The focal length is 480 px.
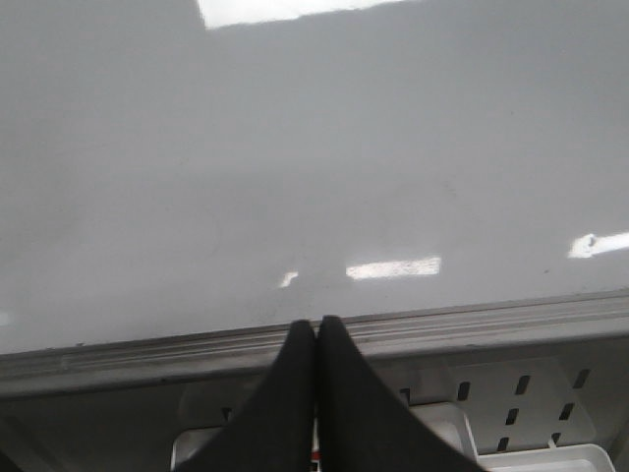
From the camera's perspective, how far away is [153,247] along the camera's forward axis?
0.715ft

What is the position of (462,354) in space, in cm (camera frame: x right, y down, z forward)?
(6.3, 5.6, 21.1)

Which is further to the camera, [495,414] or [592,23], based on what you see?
[495,414]

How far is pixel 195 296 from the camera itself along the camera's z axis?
0.216 m

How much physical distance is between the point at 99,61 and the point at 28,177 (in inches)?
2.45

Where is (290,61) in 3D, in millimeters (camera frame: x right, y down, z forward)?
(-13, -75, 221)

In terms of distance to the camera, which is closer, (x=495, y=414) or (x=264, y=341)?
(x=264, y=341)

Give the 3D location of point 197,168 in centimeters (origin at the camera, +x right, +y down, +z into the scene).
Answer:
(-5.5, -2.6, 22.0)

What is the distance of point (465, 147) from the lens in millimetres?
217

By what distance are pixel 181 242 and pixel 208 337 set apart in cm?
4.4

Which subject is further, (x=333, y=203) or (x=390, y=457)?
(x=333, y=203)

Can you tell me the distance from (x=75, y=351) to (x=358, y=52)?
184mm

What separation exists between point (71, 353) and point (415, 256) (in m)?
0.159

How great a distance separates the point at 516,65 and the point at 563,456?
32.0 centimetres

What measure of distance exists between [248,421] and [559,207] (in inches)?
7.33

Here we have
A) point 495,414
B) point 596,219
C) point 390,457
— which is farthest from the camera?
point 495,414

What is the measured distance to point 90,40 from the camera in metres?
0.224

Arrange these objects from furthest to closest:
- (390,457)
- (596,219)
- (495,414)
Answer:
(495,414) > (596,219) > (390,457)

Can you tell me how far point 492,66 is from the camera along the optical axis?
0.712 ft

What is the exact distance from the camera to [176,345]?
0.701 ft

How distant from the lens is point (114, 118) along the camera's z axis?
0.728 feet

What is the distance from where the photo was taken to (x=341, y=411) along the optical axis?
0.076 m

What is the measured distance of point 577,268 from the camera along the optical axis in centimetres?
21.2
